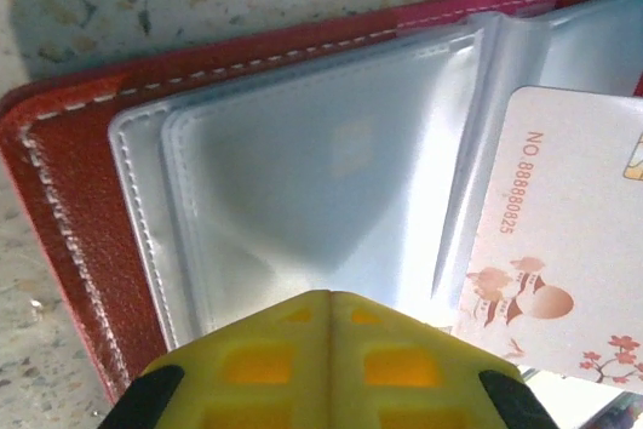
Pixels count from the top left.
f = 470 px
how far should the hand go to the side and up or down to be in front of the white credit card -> About 5.5 cm to the right and 1.2 cm up.
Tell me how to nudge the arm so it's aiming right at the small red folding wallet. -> It needs 3.3 cm to the left and 5.0 cm up.
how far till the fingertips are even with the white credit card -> Still 1.3 cm.
